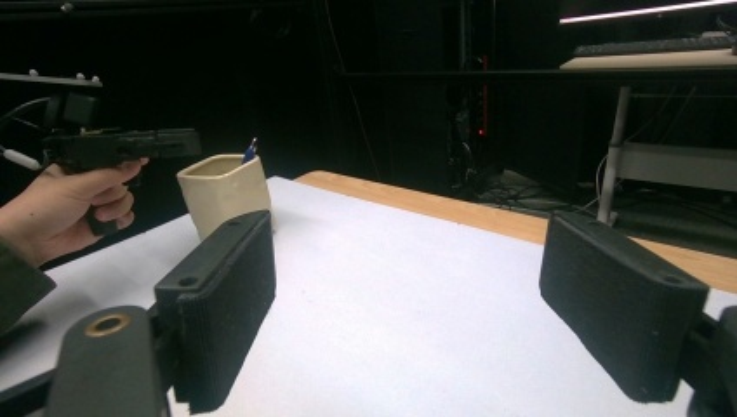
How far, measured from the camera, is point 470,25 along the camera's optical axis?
1.96 metres

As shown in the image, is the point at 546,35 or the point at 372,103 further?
the point at 546,35

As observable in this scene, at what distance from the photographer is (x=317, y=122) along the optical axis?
63.78 inches

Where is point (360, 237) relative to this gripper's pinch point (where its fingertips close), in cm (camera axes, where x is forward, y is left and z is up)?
(38.5, 1.9, -3.1)

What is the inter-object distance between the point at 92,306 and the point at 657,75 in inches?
46.76

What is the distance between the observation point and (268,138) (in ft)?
4.79

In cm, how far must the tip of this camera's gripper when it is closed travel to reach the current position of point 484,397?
21.4

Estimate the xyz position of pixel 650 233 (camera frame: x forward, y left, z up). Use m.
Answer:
(1.569, -1.183, -0.107)

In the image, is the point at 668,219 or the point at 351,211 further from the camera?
the point at 668,219

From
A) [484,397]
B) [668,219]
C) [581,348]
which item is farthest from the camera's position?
[668,219]

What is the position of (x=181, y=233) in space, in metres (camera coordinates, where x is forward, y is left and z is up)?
(0.557, 0.277, -0.038)

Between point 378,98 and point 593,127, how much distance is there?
0.96 metres

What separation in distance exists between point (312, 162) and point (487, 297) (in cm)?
136.3

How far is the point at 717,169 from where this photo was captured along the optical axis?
4.377 ft

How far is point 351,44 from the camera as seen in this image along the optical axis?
4.700 ft

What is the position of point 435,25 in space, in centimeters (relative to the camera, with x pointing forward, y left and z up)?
(145.0, -25.8, 70.6)

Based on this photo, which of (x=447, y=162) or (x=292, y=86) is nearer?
(x=292, y=86)

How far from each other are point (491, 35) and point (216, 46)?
1.38 meters

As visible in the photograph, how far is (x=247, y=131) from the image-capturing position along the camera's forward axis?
1.39m

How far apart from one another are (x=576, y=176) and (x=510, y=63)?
2.209 feet

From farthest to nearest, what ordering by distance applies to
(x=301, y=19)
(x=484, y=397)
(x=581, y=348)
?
(x=301, y=19) > (x=581, y=348) > (x=484, y=397)

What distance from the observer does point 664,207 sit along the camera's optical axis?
1750 mm

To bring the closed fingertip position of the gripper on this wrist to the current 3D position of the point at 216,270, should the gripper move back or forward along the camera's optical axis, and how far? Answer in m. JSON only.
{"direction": "back", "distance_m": 0.041}

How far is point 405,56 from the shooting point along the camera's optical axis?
1.48m

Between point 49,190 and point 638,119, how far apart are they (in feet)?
6.68

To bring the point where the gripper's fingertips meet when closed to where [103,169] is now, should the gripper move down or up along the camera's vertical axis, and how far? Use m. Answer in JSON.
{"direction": "up", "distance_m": 0.046}

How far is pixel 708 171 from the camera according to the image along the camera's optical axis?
135.0 centimetres
